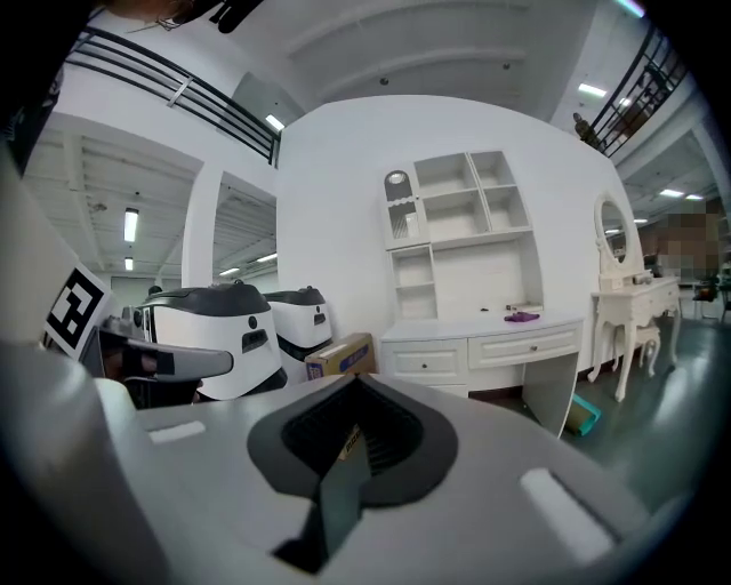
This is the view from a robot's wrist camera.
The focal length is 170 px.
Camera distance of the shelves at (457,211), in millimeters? Somewhere near 1172 mm.
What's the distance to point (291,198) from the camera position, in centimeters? 178.1 cm.
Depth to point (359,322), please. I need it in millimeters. 1433 mm, roughly.
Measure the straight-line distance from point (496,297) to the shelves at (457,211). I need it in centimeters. They're about 71.2 cm apart.
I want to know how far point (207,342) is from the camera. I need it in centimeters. That's 43.6 cm.
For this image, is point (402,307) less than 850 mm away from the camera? No.
